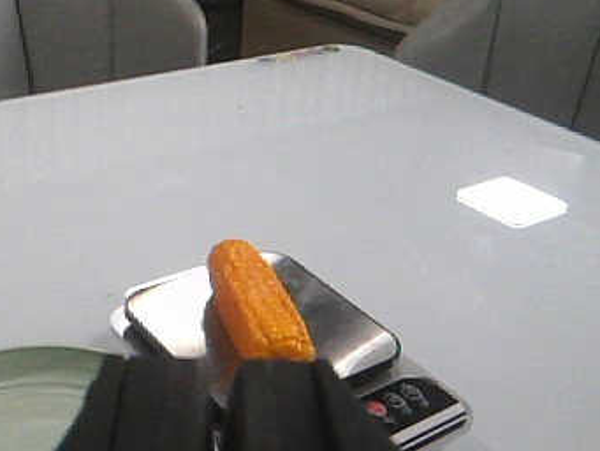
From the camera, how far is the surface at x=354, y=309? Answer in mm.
About 582 mm.
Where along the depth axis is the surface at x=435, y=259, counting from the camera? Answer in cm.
72.8 cm or so.
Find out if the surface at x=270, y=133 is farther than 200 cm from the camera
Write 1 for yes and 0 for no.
0
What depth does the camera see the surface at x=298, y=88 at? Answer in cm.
It's roughly 105.3 cm from the lens.
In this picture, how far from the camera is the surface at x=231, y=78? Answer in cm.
Estimated at 107.0 cm.
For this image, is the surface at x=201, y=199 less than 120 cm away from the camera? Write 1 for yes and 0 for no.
1
